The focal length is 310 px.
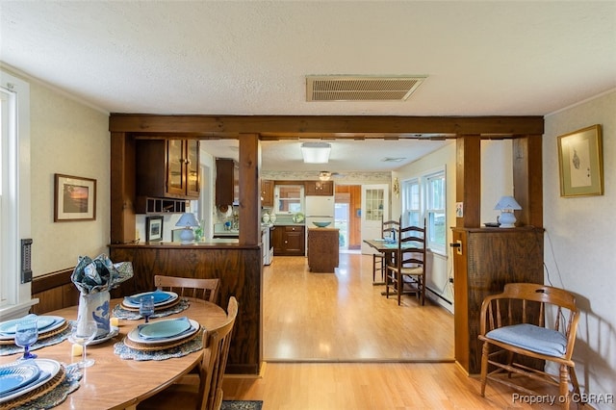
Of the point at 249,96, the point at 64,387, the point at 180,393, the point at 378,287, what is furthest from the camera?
the point at 378,287

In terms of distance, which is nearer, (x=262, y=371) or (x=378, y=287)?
(x=262, y=371)

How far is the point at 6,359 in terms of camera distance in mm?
1272

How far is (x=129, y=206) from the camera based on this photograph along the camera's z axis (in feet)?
8.86

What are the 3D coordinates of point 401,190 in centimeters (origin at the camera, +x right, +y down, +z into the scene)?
(185, -29, 606)

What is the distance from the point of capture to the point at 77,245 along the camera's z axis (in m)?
2.24

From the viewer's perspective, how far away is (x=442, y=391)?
231 cm

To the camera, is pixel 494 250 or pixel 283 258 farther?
pixel 283 258

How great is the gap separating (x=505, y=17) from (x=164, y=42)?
1.48m

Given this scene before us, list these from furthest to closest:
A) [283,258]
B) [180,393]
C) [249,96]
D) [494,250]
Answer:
[283,258] → [494,250] → [249,96] → [180,393]

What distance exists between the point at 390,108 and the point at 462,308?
178 centimetres

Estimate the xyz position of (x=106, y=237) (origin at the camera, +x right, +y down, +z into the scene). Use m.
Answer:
(-1.67, 0.27, 2.54)

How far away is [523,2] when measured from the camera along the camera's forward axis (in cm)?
115

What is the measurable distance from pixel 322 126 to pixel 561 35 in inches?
61.4

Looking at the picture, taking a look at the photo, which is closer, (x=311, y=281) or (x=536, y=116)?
(x=536, y=116)

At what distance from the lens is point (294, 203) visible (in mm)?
8406

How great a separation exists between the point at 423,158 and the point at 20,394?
16.4 ft

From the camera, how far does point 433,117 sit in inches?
101

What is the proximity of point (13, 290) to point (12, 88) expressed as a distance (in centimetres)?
115

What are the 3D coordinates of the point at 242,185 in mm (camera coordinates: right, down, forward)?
(-551, -165, 2572)

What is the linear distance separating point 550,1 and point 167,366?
2.04m

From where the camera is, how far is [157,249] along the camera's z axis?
256 cm

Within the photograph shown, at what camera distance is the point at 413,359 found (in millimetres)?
2734
